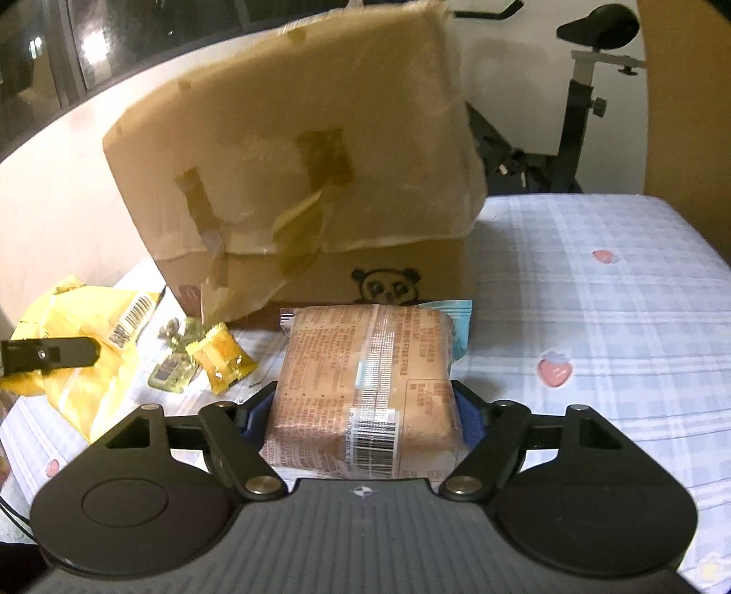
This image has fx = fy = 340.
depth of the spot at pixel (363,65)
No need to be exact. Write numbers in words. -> Fourteen centimetres.
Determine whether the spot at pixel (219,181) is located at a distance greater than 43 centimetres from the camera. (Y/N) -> N.
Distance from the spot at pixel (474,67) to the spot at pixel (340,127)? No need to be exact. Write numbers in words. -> One hundred twenty-seven centimetres.
